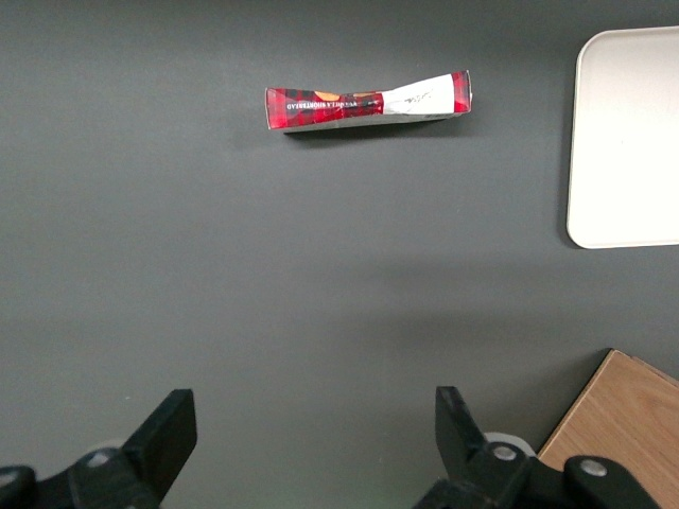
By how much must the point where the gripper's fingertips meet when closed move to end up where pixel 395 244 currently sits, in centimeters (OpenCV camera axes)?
(8.2, -7.3, 39.0)

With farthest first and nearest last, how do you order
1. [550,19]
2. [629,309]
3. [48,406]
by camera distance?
[48,406]
[629,309]
[550,19]

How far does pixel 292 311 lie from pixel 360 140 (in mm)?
248

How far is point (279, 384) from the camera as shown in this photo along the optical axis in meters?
0.601

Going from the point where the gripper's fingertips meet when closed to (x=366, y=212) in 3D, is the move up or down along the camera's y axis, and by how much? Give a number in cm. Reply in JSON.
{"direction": "up", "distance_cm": 11.5}

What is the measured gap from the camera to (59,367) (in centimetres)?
59.9

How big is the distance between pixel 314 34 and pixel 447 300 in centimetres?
38.3

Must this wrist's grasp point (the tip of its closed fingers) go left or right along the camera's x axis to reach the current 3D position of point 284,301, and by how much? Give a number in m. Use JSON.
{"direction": "left", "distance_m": 0.068}

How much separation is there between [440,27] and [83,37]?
43.6 cm

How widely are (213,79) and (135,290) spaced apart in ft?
0.994

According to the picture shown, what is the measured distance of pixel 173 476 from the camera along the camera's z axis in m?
0.128

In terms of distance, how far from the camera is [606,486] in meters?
0.088

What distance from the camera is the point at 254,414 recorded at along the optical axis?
61.2 cm

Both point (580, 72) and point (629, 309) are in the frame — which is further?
point (629, 309)

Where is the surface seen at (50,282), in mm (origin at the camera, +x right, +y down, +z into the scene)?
(-408, 31, 570)

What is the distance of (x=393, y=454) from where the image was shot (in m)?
0.625

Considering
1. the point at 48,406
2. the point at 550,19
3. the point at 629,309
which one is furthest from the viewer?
the point at 48,406

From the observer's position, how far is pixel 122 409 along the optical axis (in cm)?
61.3

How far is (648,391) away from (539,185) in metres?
0.289

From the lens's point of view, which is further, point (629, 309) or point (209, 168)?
point (629, 309)

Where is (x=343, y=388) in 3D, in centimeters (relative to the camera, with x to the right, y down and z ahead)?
(0.1, 18.8, 60.1)

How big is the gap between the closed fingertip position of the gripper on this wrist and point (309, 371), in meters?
0.447

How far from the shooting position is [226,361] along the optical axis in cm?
59.4

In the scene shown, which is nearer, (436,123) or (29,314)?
(436,123)

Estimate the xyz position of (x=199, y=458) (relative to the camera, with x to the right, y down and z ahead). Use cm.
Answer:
(-22.0, 30.6, 63.0)

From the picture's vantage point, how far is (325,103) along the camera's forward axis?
413 millimetres

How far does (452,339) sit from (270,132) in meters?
0.376
